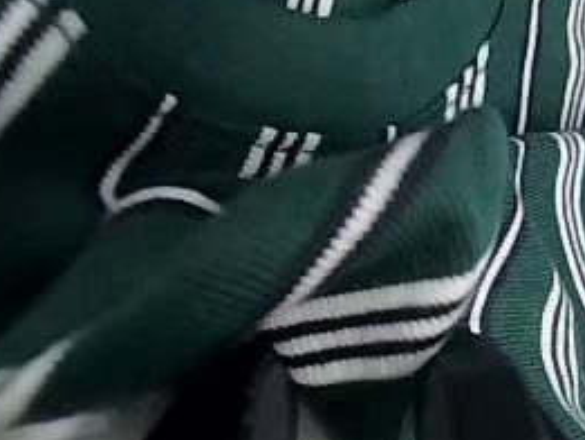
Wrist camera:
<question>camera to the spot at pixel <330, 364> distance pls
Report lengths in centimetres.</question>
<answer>I'd say 7.5 cm.</answer>
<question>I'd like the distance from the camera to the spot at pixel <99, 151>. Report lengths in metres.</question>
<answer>Maybe 0.081 m.</answer>
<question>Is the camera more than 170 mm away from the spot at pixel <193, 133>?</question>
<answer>no</answer>
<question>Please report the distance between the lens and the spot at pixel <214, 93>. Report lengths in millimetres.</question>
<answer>Close to 89 mm.</answer>
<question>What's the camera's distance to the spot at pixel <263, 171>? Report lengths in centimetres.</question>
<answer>About 9.7 cm.</answer>
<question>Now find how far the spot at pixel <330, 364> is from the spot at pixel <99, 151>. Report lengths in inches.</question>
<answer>1.4 in or so.</answer>
